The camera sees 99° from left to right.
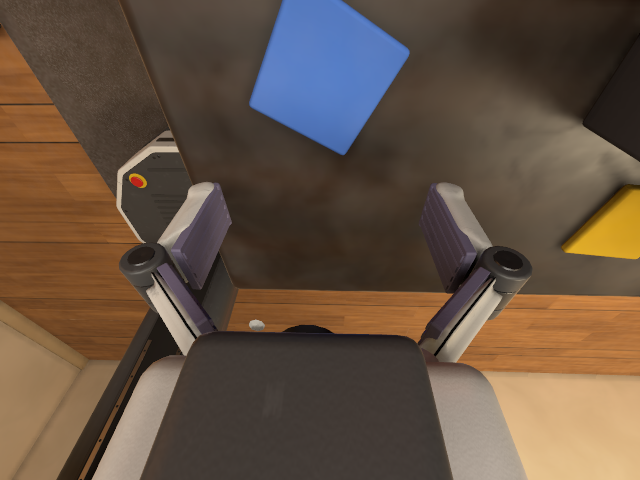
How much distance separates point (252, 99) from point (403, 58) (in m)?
0.063

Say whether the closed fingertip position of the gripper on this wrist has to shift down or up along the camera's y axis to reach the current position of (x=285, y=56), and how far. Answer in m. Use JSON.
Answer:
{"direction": "up", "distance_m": 0.053}

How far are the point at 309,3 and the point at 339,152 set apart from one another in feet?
0.187

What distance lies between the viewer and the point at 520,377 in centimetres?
229.2

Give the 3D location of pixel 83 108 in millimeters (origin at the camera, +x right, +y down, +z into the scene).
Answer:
(-778, -432, 905)

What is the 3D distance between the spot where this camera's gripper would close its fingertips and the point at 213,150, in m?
0.063

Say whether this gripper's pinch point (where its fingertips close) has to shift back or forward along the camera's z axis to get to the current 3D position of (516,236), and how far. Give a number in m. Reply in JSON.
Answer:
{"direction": "forward", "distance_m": 0.041}

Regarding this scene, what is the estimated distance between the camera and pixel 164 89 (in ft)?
0.399

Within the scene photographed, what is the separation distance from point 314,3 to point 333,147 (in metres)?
0.053

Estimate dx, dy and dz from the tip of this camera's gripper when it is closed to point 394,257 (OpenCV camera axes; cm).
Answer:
(5.1, 3.1, 5.9)

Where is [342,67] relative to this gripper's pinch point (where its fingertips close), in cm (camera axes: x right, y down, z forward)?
(0.7, -5.0, -2.6)

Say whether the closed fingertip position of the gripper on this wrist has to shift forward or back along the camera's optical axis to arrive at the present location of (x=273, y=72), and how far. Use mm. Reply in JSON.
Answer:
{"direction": "back", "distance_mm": 24}

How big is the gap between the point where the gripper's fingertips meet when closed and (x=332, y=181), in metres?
0.022

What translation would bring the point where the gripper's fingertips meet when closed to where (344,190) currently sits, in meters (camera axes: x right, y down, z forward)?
(0.012, -0.010, 0.021)

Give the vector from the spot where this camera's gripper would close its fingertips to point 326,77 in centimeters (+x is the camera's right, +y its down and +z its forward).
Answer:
(0.1, -4.8, -2.3)

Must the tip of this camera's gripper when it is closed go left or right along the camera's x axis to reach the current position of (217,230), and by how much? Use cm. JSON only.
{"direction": "left", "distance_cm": 4.9}

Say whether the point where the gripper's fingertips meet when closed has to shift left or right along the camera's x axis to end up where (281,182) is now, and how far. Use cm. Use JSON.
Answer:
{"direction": "left", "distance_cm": 2.3}

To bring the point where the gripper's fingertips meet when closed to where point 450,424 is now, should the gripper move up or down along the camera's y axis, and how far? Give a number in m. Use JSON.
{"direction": "down", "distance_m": 0.050}

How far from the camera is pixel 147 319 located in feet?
2.422

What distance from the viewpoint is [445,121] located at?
0.417 ft
